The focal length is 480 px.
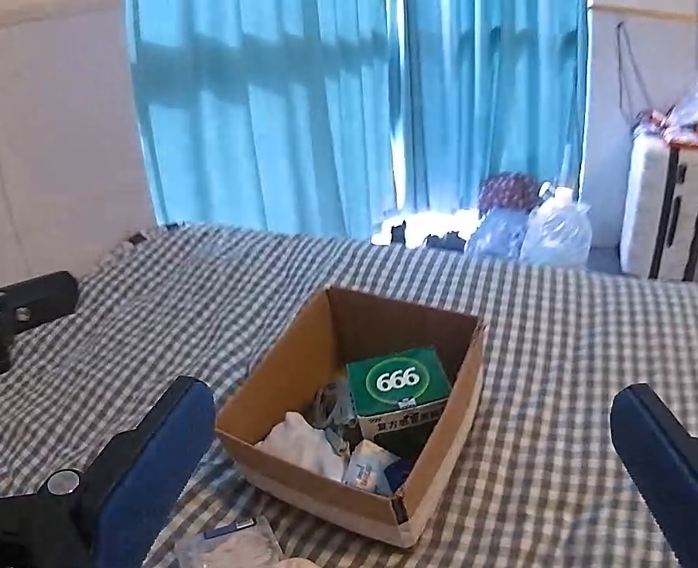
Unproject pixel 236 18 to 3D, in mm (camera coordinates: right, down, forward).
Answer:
(-324, -695, 1118)

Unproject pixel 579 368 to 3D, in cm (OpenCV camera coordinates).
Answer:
(26.7, 10.4, 51.0)

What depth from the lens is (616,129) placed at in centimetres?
184.6

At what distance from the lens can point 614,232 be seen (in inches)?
80.90

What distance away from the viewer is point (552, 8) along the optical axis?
1789 millimetres

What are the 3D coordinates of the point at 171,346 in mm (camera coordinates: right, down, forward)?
(-252, 90, 640)

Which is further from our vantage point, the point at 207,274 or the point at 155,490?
the point at 207,274

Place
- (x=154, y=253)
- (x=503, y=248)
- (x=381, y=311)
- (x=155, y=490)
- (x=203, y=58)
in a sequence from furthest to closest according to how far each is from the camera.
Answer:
(x=503, y=248) → (x=203, y=58) → (x=154, y=253) → (x=381, y=311) → (x=155, y=490)

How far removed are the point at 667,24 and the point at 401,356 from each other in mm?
2041

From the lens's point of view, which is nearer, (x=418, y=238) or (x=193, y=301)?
(x=193, y=301)

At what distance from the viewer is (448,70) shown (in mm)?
2115

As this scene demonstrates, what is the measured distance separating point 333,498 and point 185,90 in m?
1.028

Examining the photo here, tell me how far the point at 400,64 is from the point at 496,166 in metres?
0.718

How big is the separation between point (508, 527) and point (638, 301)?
36.5 centimetres

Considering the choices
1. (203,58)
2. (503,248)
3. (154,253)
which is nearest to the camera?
(154,253)

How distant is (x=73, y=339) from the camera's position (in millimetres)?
669

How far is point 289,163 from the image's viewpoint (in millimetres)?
1477

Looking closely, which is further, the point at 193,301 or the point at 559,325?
the point at 193,301

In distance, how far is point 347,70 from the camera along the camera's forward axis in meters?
1.711

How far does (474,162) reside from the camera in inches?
91.80

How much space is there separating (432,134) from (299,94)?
105.2 cm

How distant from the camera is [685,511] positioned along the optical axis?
63 mm

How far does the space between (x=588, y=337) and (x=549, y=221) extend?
117.3 centimetres
